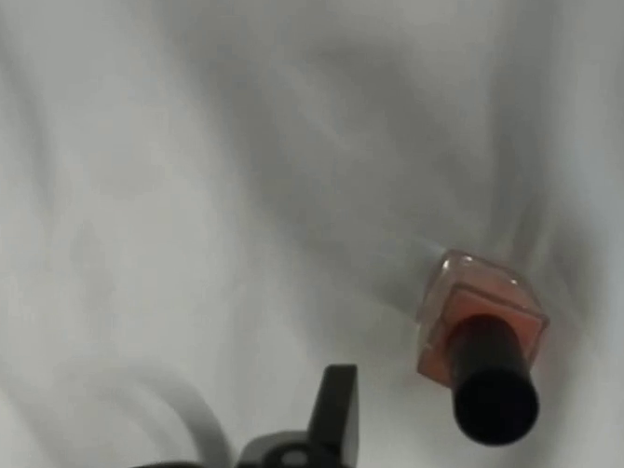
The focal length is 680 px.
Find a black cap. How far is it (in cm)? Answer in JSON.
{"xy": [495, 399], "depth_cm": 13.7}
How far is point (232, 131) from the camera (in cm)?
20.0
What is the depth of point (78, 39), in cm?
19.3
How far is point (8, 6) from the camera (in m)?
0.191
